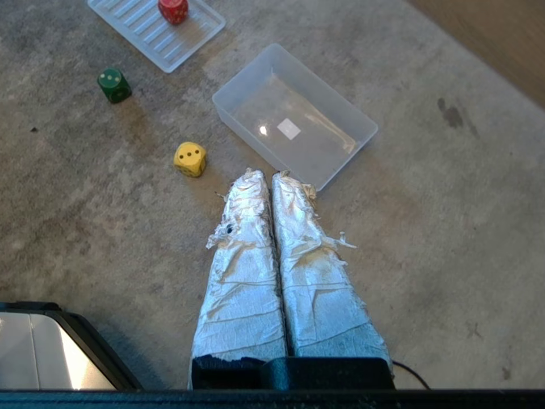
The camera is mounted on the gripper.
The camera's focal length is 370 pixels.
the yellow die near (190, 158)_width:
6 cm.
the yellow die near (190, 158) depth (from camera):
67 cm.
